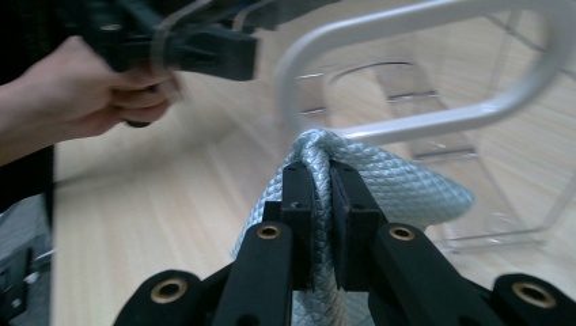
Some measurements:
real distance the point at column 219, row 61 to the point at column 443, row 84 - 0.225 meters
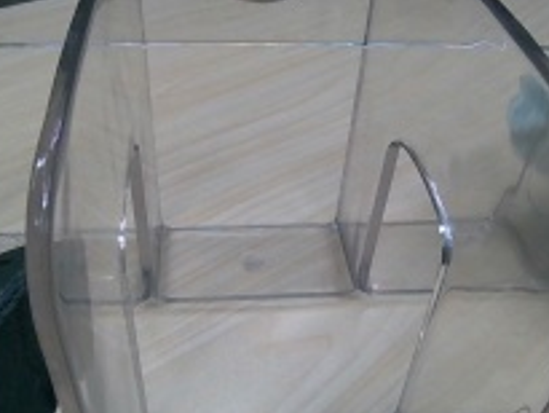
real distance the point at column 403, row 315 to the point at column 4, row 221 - 0.174 meters
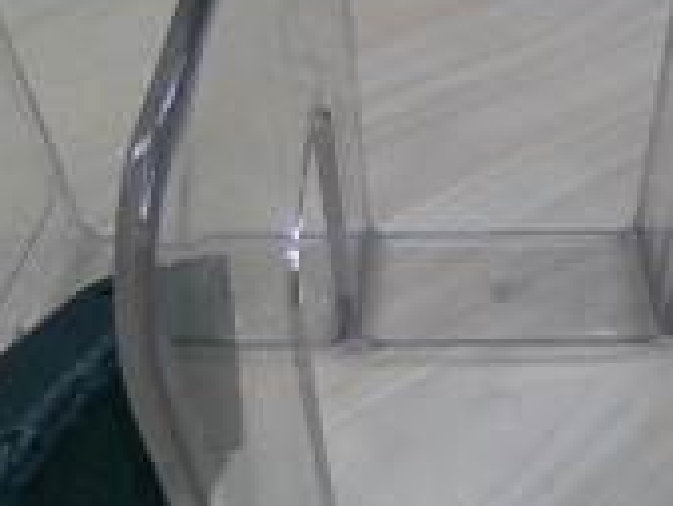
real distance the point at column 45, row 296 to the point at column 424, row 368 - 0.106 meters
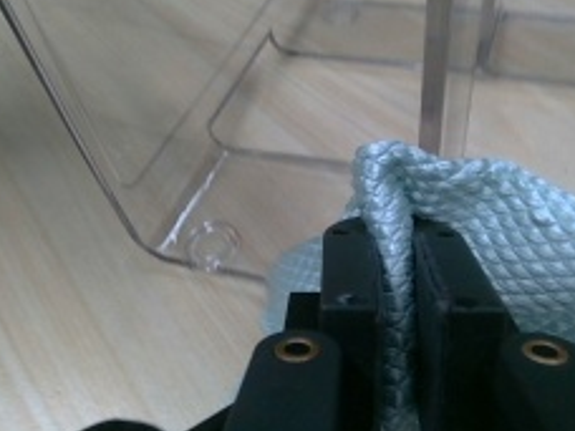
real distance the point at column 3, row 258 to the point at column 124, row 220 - 0.037 meters
